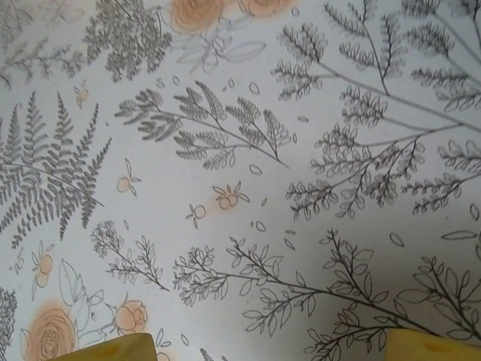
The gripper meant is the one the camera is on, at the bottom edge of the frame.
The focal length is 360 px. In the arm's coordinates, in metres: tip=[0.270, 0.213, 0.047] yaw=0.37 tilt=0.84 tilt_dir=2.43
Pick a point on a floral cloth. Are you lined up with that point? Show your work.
Floral cloth: pixel (266, 178)
Where the gripper would land if lowered straight down: (315, 340)
Gap right in the image ≈ -0.016 m
Gap up in the image ≈ 0.060 m
Image right, in the arm's axes = (cos(yaw), sin(yaw)) = (cos(0.37), sin(0.37)) = (0.932, 0.362)
Image up, in the arm's axes = (-sin(yaw), cos(yaw)) = (-0.362, 0.932)
Move = gap right × image right + gap up × image up = -0.016 × (0.932, 0.362) + 0.060 × (-0.362, 0.932) = (-0.037, 0.050) m
Target = tip + move = (0.270, 0.213) + (-0.037, 0.050) = (0.233, 0.263) m
Distance to move = √((-0.037)² + 0.050²) = 0.062 m
Lined up (within 0.02 m)? 0.062 ≥ 0.02, so no
